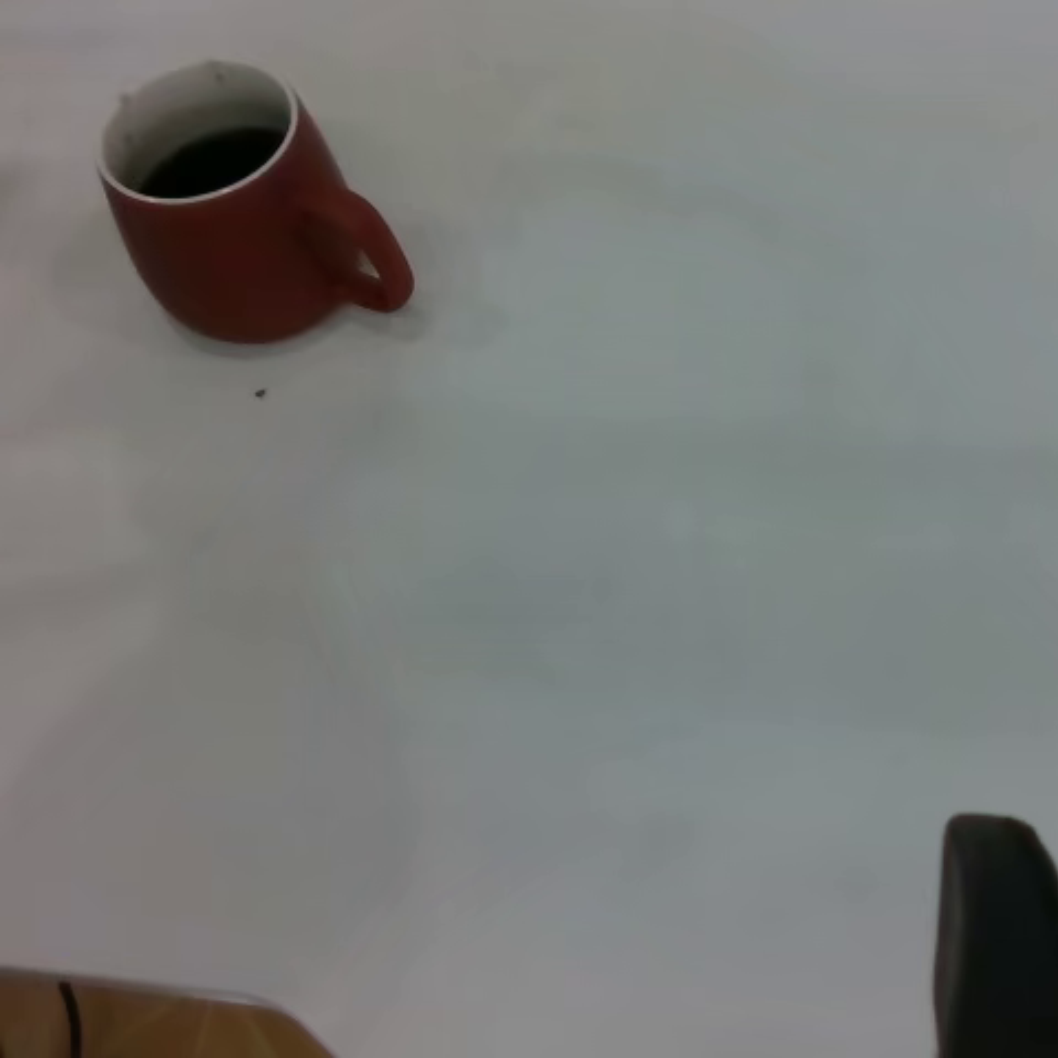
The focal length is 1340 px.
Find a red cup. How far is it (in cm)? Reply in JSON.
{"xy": [223, 256], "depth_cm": 47.5}
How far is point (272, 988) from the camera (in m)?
0.406
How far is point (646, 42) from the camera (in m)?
0.605
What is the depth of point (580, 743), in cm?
44.4
